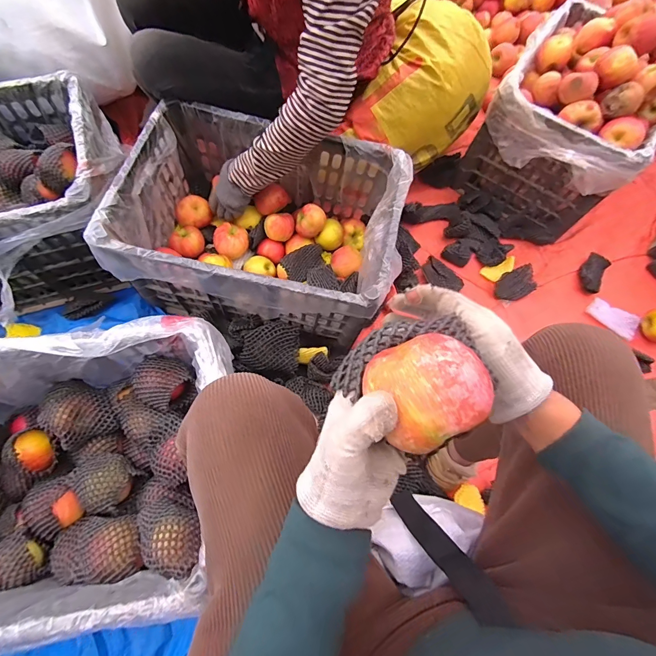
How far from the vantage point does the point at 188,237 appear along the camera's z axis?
2.548 ft

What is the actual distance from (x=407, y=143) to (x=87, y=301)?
2.677 ft

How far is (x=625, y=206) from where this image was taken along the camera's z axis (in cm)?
111.2

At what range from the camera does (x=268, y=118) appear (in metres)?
0.69

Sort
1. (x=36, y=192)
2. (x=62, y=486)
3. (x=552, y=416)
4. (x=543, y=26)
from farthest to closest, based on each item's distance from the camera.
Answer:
1. (x=543, y=26)
2. (x=36, y=192)
3. (x=62, y=486)
4. (x=552, y=416)

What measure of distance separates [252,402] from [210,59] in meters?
0.67

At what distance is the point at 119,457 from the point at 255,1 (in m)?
0.79

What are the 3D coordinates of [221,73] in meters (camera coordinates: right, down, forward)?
(-0.207, -0.492, 0.669)

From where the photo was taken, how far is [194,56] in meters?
0.65

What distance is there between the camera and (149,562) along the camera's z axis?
47.5 centimetres

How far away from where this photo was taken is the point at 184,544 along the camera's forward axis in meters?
0.48

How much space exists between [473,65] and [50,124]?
3.068ft

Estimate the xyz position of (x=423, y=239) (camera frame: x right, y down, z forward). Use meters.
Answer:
(0.256, -0.243, 0.986)

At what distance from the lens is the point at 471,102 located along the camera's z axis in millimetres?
858

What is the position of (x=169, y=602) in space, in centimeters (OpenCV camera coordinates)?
(-18.1, 30.9, 41.8)

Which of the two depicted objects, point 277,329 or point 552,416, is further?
point 277,329

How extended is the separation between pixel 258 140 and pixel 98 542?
2.256 feet

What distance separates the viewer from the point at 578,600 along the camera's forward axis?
0.35 meters

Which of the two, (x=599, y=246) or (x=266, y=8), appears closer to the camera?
(x=266, y=8)

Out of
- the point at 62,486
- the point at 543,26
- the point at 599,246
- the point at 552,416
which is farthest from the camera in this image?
the point at 599,246

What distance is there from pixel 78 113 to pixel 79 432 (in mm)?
590

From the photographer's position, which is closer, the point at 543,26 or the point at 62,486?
the point at 62,486

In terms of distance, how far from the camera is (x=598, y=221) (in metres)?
1.08
